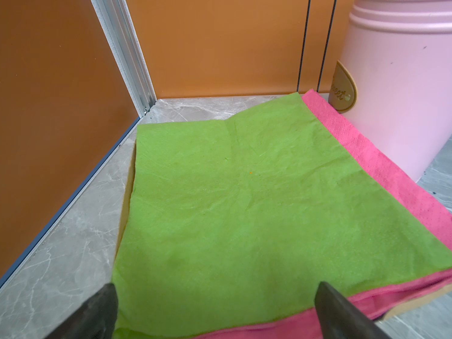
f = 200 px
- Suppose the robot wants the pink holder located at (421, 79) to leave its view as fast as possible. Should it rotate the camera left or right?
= left
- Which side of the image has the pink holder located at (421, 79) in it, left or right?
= right
